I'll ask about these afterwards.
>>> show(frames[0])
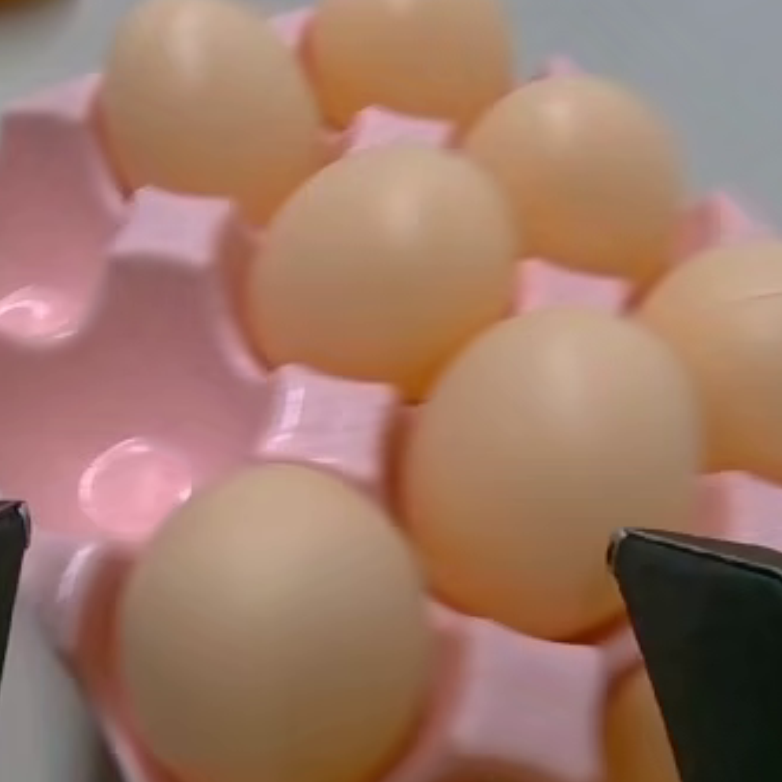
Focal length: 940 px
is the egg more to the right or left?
Left.
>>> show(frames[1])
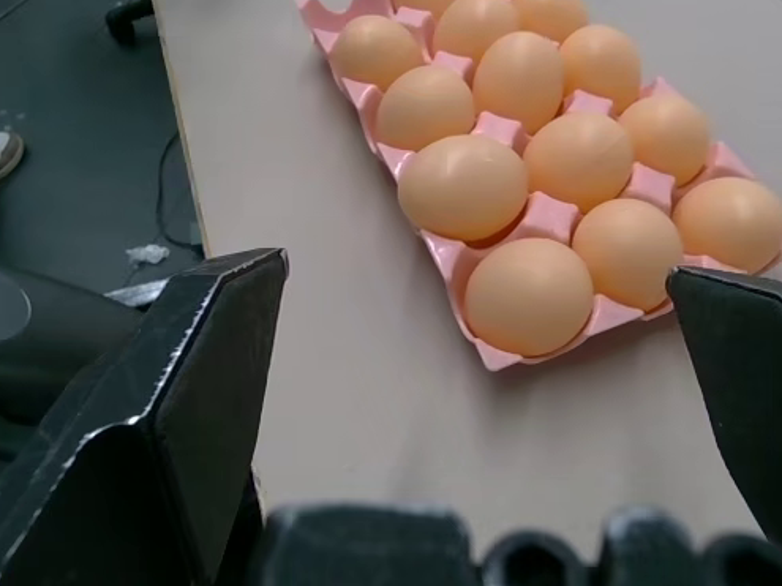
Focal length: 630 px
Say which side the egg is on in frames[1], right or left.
Right.
